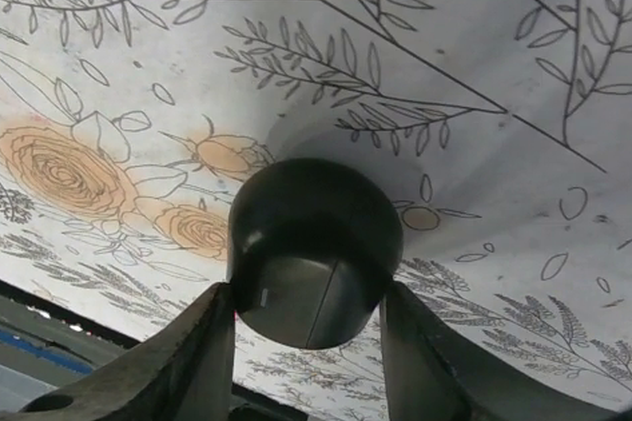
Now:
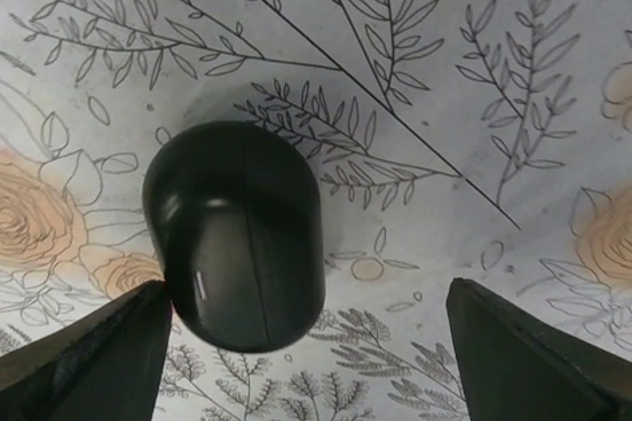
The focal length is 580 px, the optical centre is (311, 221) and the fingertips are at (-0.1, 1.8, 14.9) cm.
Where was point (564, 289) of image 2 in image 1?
out of view
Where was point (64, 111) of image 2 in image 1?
[66, 76]
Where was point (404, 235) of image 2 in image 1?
[452, 182]
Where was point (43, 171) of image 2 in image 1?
[74, 133]
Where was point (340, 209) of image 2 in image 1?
[369, 156]
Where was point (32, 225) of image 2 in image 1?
[88, 181]
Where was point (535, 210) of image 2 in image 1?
[622, 148]
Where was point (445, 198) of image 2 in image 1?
[492, 139]
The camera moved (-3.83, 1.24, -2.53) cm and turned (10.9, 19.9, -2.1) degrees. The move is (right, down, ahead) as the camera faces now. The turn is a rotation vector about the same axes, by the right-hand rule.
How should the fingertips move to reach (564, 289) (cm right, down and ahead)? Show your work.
Same point in image 1: out of view, so can't triangulate
Estimated depth ≈ 16.3 cm
Right of the camera = (x - centre x) × depth / focal length = (564 - 311) × 16.3 / 580 = 7.1 cm
Down from the camera = (y - centre y) × depth / focal length = (289 - 221) × 16.3 / 580 = 1.9 cm
From the fingertips = (right, down, depth) - fingertips = (7.1, 1.9, 16.3) - (-0.1, 1.8, 14.9) = (7.2, 0.1, 1.4) cm
If I closed now, would that point be between the fingertips? no
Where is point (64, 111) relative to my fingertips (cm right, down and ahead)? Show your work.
Same point in image 1: (66, 76)
Lens distortion: small
Without the rotation = (66, 76) rotated by (-10.9, -19.9, 2.1) degrees = (-205, 154)
Shift in x = -205 - 64 = -269 px
Pixels from centre = -205 - 311 = -516 px
Depth = (focal length × move right - pixels from centre × move ahead) / shift = (580 × (-3.83) - (-516) × (-2.53)) / (-269) = (-2221.4 - 1305.48) / (-269) = -3526.88 / (-269) = 13.1 cm
Right of the camera = (x - centre x) × depth / focal length = (64 - 311) × 13.1 / 580 = -5.6 cm
Down from the camera = (y - centre y) × depth / focal length = (111 - 221) × 13.1 / 580 = -2.5 cm
From the fingertips = (right, down, depth) - fingertips = (-5.6, -2.5, 13.1) - (-0.1, 1.8, 14.9) = (-5.5, -4.3, -1.8) cm
If I closed now, would that point be between the fingertips? no
